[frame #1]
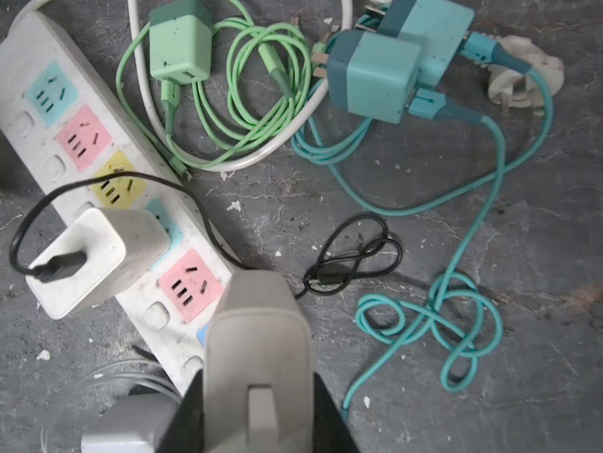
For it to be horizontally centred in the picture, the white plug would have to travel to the right.
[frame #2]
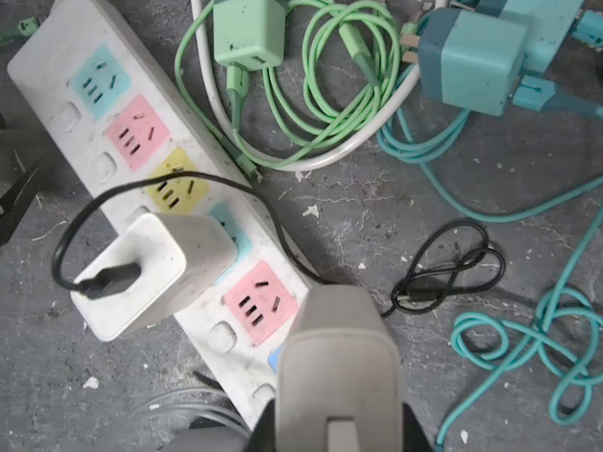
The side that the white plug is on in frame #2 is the left.
